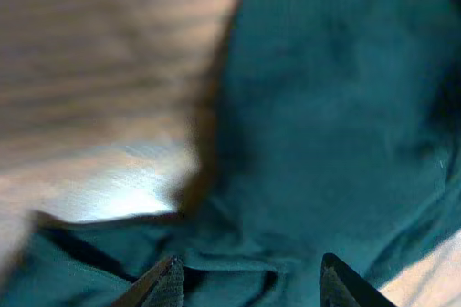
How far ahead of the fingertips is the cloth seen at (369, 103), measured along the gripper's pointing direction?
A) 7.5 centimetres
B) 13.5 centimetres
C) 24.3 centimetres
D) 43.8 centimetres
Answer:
B) 13.5 centimetres
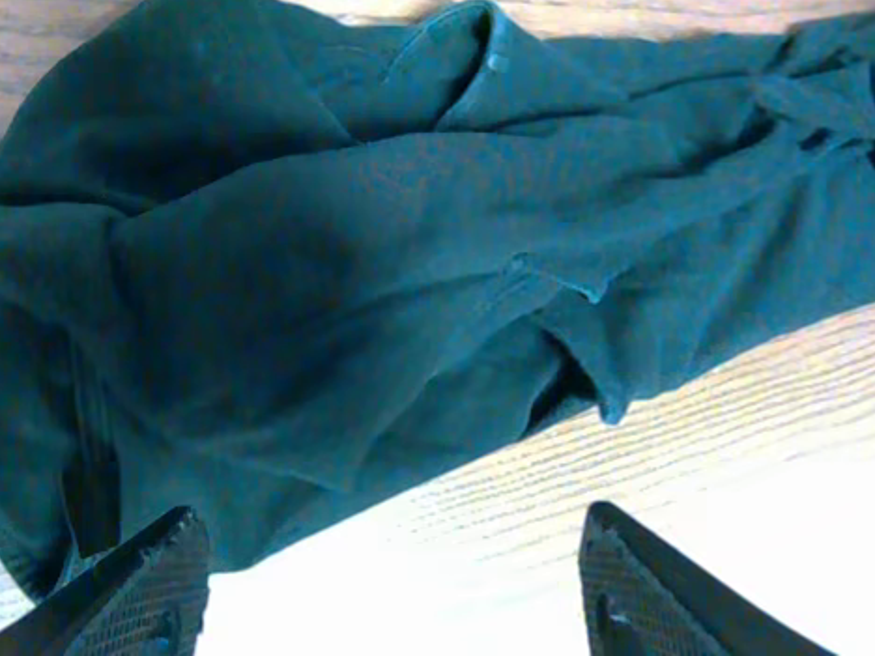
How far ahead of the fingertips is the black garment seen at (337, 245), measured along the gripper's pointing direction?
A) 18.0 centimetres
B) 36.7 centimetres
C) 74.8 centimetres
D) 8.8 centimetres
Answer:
D) 8.8 centimetres
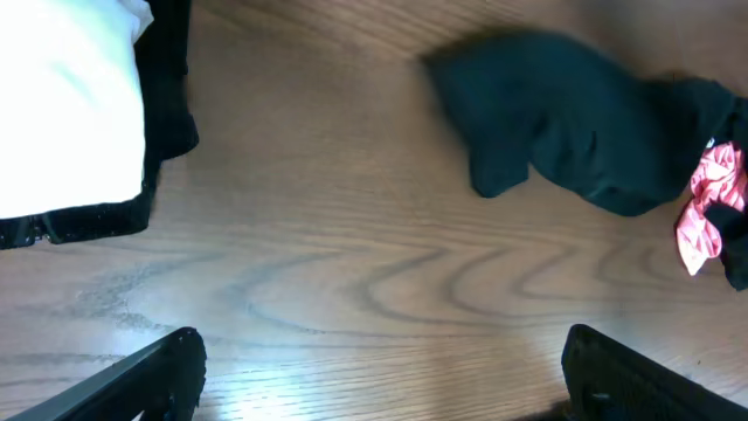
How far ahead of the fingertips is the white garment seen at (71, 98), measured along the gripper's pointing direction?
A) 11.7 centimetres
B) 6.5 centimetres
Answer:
A) 11.7 centimetres
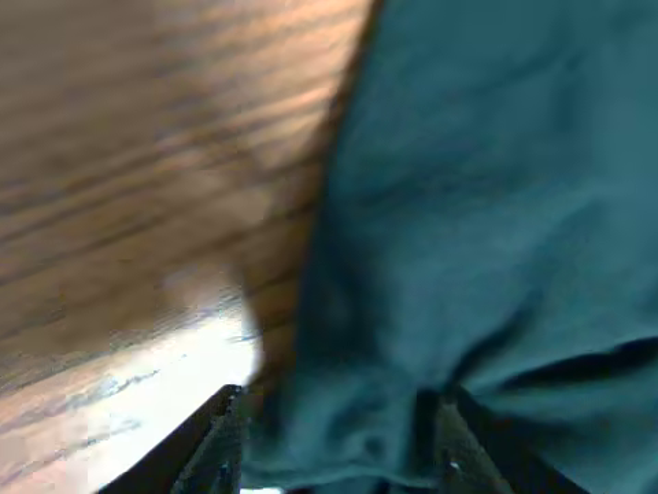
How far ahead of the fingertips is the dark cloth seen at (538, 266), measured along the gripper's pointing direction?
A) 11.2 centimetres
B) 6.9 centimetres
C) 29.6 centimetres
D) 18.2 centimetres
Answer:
B) 6.9 centimetres
